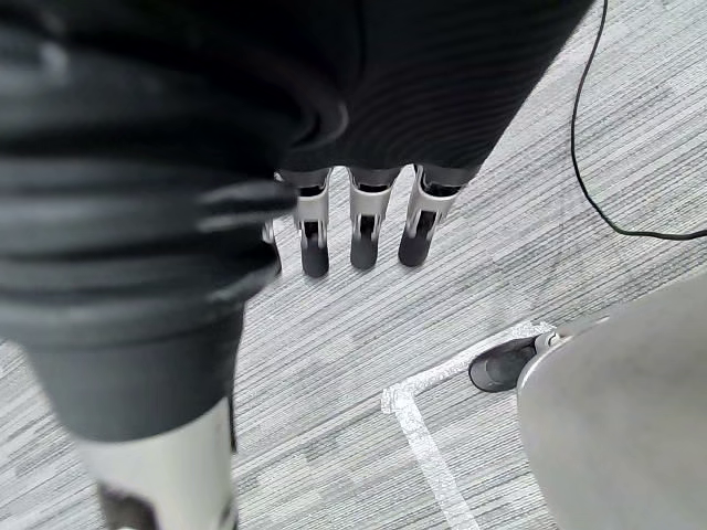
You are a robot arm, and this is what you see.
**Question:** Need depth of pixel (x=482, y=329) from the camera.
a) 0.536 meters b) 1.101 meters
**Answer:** a

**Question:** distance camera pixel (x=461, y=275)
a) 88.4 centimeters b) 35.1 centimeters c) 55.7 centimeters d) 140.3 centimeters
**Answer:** c

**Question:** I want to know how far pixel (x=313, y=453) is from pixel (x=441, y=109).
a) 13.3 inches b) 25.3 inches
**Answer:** b

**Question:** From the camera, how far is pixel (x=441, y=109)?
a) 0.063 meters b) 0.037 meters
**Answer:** a

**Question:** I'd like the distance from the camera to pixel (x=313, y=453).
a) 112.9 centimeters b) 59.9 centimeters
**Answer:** b

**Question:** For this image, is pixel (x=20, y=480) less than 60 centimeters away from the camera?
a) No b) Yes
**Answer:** a

